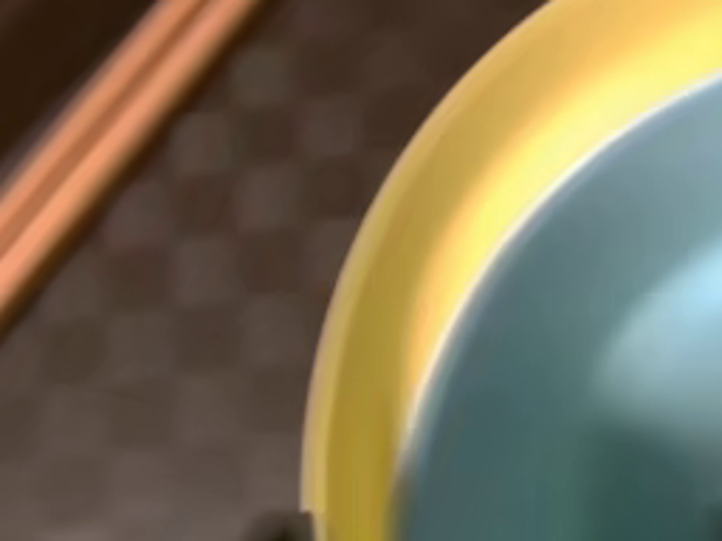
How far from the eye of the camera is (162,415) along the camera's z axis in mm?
170

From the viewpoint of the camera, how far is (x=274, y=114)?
179mm

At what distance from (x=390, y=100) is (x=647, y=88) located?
1.91 inches

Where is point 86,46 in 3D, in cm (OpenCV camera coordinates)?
(-5.2, -4.3, 18.6)

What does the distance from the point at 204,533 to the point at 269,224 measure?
5.6cm

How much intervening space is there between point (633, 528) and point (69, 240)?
0.376 ft

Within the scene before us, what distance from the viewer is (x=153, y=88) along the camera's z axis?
18.0cm

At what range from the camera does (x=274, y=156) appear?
17.7cm

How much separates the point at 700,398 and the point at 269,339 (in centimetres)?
7.6

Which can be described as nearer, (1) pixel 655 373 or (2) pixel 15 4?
(1) pixel 655 373

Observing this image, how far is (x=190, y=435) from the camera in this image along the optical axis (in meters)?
0.168

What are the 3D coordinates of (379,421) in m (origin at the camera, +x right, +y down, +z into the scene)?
(0.003, 0.024, 0.150)

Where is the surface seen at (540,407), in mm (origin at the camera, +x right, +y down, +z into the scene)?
(30, 23, 152)

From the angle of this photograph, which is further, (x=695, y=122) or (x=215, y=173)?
(x=215, y=173)

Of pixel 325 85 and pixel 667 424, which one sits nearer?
pixel 667 424

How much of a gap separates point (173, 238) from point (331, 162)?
33 millimetres

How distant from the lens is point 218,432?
167 millimetres

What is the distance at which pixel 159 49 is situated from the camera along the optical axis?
182 millimetres

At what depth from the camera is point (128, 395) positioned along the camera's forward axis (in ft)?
0.565

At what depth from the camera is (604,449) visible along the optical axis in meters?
0.148

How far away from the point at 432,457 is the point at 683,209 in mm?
60
